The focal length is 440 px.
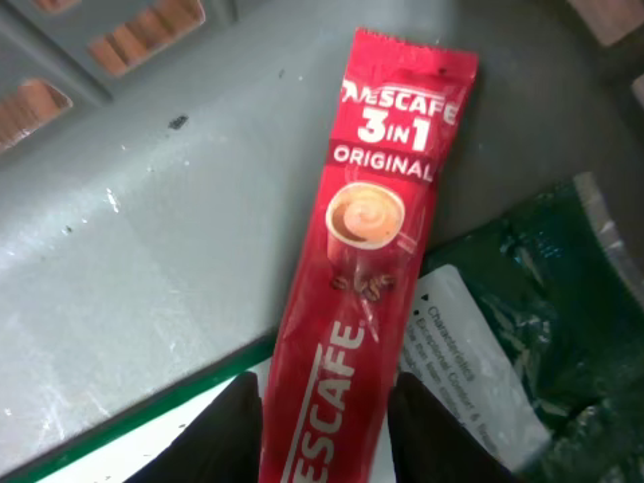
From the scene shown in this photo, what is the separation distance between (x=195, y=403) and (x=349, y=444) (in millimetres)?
41

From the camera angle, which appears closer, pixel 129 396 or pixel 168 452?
pixel 168 452

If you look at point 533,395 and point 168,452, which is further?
point 533,395

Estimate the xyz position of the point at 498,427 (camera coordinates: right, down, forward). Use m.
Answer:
(0.044, 0.046, 0.108)

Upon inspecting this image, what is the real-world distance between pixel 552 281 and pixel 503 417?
0.037 m

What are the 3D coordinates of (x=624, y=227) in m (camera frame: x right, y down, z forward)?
(0.079, -0.004, 0.113)

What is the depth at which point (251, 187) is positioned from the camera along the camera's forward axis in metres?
0.115

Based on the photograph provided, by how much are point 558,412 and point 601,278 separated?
36mm

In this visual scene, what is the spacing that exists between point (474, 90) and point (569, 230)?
4.5 cm

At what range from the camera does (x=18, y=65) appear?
8.1cm

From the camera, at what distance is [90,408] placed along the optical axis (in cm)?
11.3

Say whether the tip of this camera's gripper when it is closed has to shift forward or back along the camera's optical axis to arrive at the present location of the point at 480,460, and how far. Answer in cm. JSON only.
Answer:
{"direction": "back", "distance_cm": 3.5}

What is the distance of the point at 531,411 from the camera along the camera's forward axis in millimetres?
108

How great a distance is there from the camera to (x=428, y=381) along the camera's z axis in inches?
4.27

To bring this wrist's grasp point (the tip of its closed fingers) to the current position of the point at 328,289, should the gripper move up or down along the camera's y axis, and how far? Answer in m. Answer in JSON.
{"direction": "up", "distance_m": 0.023}

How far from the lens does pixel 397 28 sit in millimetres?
117

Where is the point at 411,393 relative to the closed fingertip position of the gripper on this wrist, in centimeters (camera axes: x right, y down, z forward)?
(1.8, -0.5, -1.3)

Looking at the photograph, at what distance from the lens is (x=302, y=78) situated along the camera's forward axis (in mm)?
116

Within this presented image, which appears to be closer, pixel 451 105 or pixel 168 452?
pixel 168 452

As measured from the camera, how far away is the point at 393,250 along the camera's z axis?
4.08 inches

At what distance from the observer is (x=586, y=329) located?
111 millimetres

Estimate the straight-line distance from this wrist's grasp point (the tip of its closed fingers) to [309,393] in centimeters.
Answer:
0.6

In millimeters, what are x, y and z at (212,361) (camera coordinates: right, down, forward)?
(-28, 31, 113)

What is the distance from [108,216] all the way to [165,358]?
4.0 cm

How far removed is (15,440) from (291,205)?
9.5 cm
